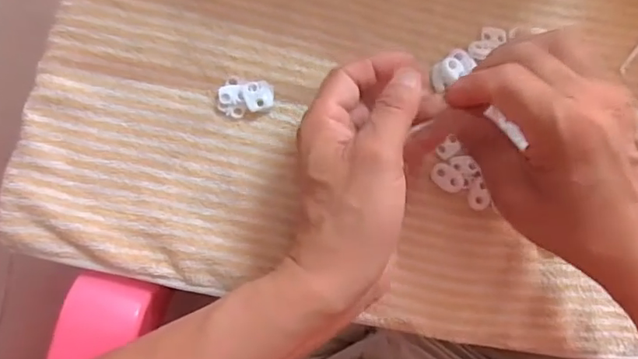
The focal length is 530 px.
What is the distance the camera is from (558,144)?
0.237 meters

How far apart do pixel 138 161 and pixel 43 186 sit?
5.7cm

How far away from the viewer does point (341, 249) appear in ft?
0.818

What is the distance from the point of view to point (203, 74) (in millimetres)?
346

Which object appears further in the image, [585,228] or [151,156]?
[151,156]

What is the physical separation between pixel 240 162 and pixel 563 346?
9.64 inches

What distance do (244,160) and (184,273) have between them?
8.0 cm

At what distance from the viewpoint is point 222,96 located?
0.337 m

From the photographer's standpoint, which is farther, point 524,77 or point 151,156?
point 151,156

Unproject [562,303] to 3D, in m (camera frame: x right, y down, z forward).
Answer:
(0.163, 0.083, 0.352)

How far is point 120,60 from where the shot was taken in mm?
339

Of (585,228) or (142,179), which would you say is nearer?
(585,228)

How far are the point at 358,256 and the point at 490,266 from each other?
0.474 ft

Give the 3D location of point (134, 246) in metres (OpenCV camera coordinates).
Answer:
(-0.114, 0.042, 0.326)

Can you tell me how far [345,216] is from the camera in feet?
0.824

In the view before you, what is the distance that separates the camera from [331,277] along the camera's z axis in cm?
25.1

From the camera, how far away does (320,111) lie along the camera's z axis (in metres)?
0.287

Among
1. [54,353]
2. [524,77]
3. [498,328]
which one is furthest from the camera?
[498,328]

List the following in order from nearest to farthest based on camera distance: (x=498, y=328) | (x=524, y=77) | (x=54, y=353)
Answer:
(x=524, y=77) < (x=54, y=353) < (x=498, y=328)

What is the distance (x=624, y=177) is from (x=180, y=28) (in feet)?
0.896

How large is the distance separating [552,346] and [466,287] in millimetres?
69

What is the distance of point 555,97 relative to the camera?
242 millimetres

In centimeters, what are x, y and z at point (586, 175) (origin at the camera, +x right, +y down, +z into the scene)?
(12.1, -0.2, 23.8)
